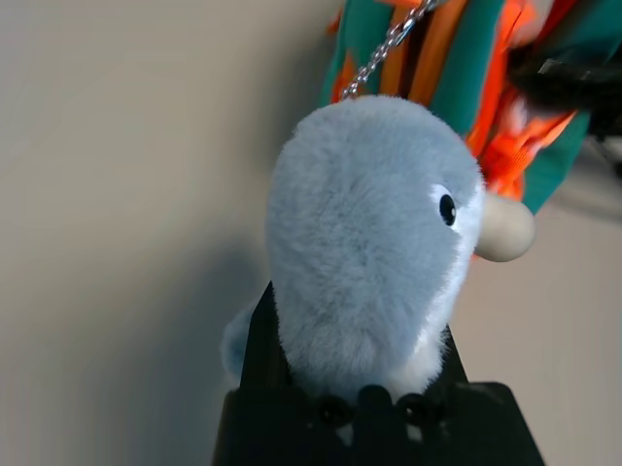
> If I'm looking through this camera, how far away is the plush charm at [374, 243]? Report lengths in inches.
2.7
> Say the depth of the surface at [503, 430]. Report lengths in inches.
2.3
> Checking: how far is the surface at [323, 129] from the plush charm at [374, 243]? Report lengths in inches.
1.1
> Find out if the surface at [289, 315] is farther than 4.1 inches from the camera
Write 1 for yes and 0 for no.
0
